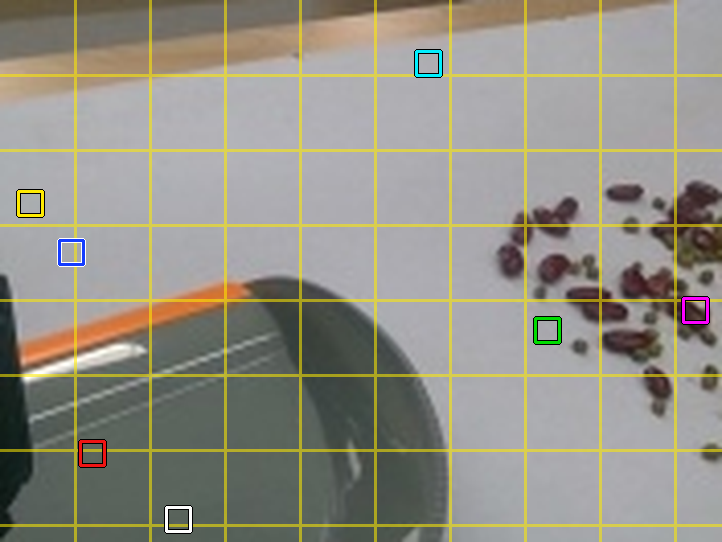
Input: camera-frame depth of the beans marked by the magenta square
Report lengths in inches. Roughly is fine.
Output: 12 in
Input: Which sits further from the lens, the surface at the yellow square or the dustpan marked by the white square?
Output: the surface at the yellow square
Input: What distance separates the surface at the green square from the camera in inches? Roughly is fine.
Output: 11 in
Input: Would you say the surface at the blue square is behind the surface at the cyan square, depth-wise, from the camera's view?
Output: no
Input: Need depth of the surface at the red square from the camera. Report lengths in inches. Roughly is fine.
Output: 9 in
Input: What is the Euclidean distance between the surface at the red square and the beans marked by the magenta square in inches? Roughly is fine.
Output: 8 in
